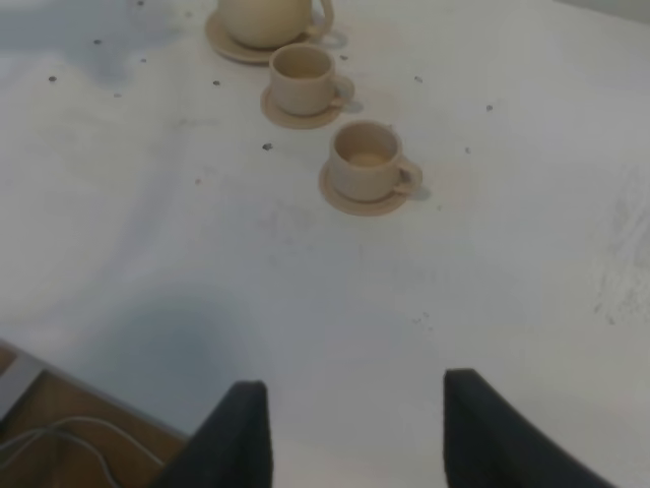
the depth at the spot at (553, 360)? Roughly is fine.
Somewhere near 39 cm.
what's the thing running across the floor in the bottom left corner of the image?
It's a thin light-colored cable lying on the brown floor.
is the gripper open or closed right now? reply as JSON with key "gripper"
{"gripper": "open"}
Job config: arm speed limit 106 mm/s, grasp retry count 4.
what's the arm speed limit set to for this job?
106 mm/s
Is the table at (306, 306) in excess of 16 cm from the lens?
Yes
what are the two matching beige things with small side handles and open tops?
toy cups on saucers
